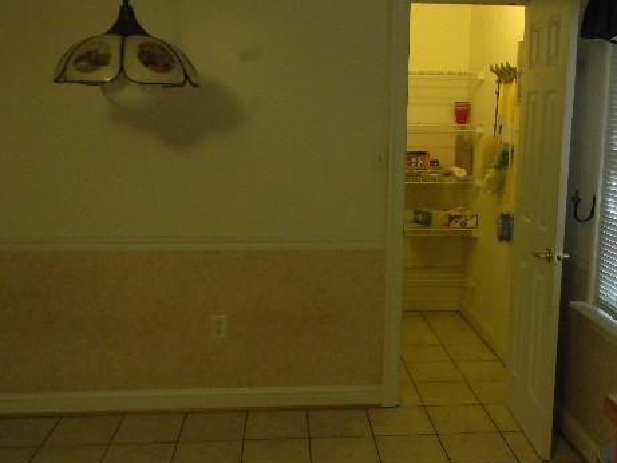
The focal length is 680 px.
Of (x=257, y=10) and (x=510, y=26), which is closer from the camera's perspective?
(x=257, y=10)

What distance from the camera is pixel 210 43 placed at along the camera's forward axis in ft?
10.5

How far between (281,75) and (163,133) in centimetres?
62

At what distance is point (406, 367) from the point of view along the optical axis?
13.2 ft

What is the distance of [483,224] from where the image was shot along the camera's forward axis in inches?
182

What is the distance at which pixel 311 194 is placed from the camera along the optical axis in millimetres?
3350

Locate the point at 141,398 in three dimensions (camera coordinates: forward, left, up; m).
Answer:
(3.47, 0.84, -0.84)

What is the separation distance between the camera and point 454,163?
16.3ft

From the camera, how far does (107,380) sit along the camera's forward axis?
3.46 metres

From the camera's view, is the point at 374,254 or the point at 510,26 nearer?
the point at 374,254

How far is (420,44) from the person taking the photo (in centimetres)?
482

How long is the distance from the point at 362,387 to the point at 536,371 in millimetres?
912

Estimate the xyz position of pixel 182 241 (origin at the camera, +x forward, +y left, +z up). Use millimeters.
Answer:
(3360, 612, -49)

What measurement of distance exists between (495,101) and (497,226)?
0.82 m

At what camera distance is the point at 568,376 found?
10.3ft

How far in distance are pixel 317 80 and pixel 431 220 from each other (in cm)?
191

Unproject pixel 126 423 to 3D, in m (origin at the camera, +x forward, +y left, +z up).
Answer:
(3.37, 0.88, -0.93)

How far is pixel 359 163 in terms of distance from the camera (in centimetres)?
333

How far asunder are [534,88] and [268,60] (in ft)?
4.08

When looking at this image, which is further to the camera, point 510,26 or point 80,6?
point 510,26

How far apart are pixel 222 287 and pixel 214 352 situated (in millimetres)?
342
